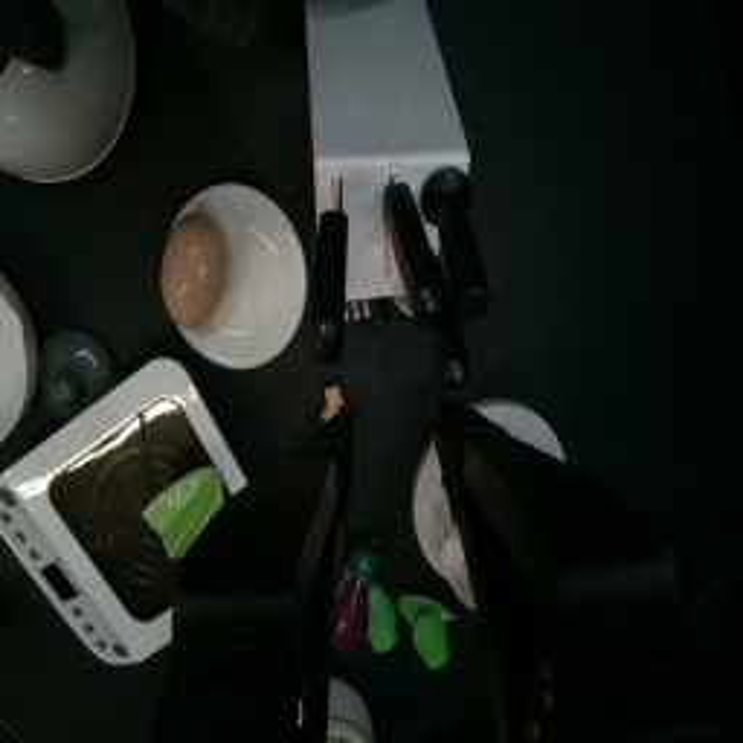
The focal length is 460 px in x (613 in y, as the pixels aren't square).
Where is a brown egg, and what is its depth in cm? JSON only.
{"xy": [195, 259], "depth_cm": 29.0}
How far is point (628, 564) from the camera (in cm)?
7.2
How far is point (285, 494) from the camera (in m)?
0.09
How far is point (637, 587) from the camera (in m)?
0.07
